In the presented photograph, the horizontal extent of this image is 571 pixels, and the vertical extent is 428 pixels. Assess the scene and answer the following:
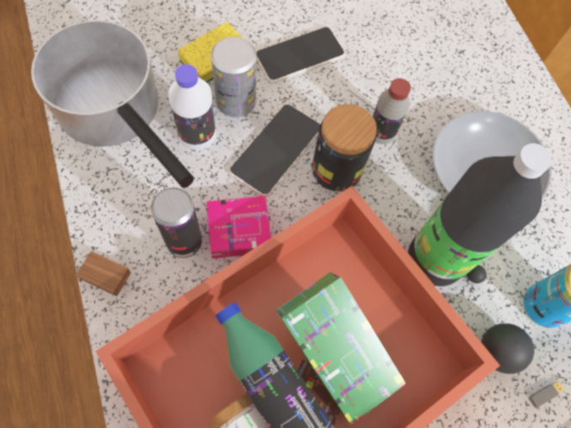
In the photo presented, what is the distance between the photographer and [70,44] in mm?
853

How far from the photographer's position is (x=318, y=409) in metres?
0.629

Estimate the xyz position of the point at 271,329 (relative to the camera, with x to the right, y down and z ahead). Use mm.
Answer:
(-19, 161, 757)

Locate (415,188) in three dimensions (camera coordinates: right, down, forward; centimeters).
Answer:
(20.4, -4.1, 85.7)

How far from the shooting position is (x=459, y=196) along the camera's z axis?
608mm

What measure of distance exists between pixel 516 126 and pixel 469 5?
0.282 meters

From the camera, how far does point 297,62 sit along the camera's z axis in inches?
36.56

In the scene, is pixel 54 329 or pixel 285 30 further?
pixel 54 329

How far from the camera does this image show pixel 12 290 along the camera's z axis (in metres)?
1.665

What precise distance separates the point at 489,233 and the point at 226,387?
387 millimetres

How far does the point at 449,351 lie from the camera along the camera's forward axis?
0.757 meters

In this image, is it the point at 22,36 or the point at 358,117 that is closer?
the point at 358,117

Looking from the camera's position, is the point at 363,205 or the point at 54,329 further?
the point at 54,329

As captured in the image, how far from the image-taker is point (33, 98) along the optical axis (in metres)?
1.933

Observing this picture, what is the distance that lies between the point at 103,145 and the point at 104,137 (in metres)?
0.028

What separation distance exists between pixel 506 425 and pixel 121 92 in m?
0.758

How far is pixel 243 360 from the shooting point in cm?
62.4
